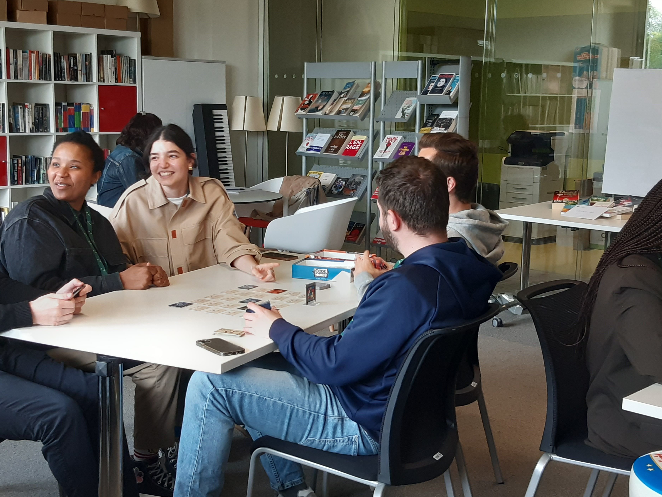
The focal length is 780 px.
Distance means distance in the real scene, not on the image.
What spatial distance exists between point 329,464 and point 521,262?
392cm

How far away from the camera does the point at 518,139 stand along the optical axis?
20.9 ft

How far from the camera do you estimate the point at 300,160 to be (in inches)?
323

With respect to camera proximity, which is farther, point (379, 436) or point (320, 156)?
point (320, 156)

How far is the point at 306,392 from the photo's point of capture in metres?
2.20

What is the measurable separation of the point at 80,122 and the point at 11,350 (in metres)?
4.42

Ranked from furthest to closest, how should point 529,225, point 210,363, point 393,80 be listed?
point 393,80, point 529,225, point 210,363

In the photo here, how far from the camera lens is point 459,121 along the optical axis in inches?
241

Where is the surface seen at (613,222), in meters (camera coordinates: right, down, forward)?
(1.67, -0.15, 4.66)

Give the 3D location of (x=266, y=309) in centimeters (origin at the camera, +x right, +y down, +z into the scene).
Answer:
(-19, 18, 230)

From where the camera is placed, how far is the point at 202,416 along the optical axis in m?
2.22

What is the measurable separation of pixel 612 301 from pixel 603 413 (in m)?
0.33

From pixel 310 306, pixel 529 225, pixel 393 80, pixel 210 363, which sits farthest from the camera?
pixel 393 80

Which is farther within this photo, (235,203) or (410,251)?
(235,203)

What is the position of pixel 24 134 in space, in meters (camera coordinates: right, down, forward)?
(-2.46, -0.91, 6.22)

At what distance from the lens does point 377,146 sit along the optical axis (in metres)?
7.11

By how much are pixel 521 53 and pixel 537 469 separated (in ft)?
15.5

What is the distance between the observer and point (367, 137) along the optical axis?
6.95 m

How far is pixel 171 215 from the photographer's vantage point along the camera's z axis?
11.0 feet

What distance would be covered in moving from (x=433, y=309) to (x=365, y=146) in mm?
5039

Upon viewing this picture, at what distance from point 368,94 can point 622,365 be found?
16.9ft

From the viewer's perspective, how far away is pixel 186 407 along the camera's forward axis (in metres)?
2.27

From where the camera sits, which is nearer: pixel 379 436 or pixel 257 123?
pixel 379 436
